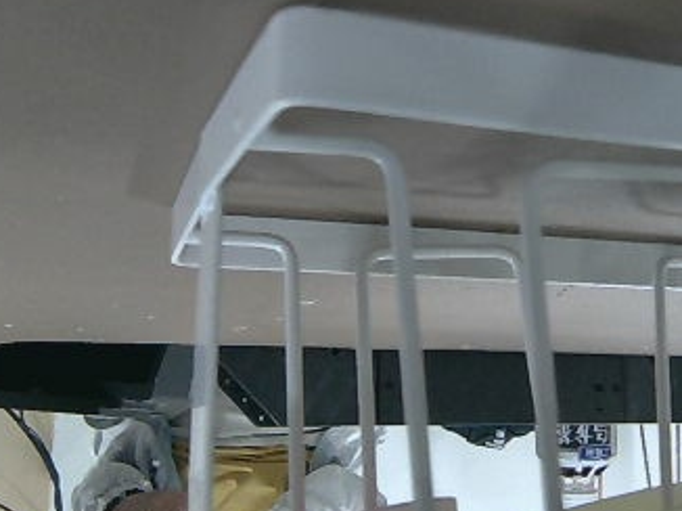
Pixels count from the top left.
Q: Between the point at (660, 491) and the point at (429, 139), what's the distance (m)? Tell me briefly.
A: The distance separating the point at (660, 491) and the point at (429, 139) is roughly 0.119 metres.
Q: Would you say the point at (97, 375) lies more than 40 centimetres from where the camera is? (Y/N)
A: Y
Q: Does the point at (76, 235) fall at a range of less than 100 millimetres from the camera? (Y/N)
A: N
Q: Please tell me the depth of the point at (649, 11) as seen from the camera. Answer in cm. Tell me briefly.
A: The point at (649, 11) is at a depth of 13.1 centimetres.
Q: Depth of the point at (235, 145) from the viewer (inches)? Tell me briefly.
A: Measured from the camera, the point at (235, 145) is 6.1 inches away.
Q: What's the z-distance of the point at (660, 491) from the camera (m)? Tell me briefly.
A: The depth of the point at (660, 491) is 0.245 metres.
